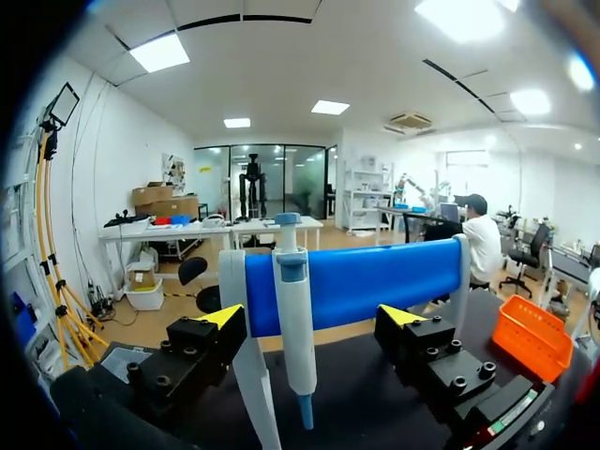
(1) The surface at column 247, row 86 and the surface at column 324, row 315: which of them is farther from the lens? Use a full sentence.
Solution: Between the surface at column 247, row 86 and the surface at column 324, row 315, the more distant from the lens is the surface at column 247, row 86.
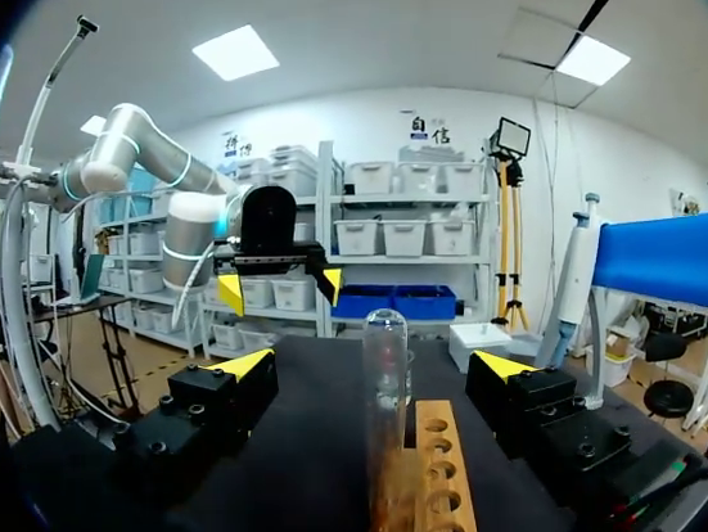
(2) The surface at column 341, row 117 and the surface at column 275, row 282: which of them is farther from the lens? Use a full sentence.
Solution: Between the surface at column 341, row 117 and the surface at column 275, row 282, the more distant from the lens is the surface at column 341, row 117.
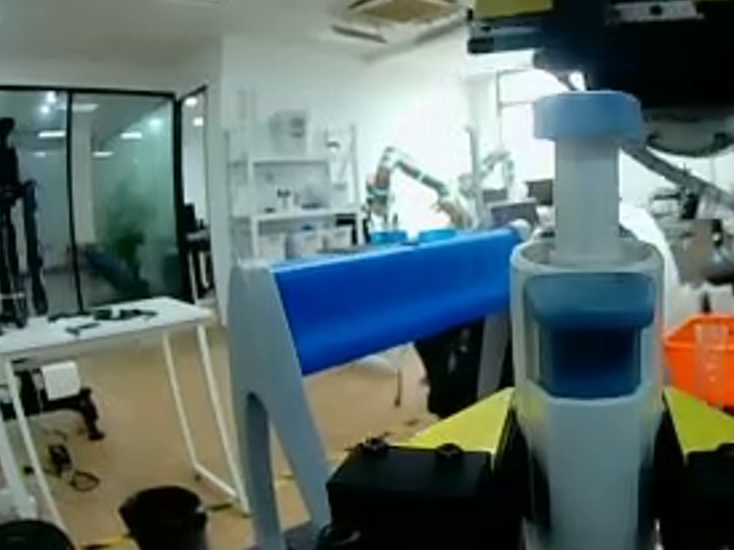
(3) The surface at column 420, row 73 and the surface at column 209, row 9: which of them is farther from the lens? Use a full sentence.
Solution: Between the surface at column 420, row 73 and the surface at column 209, row 9, the more distant from the lens is the surface at column 420, row 73.
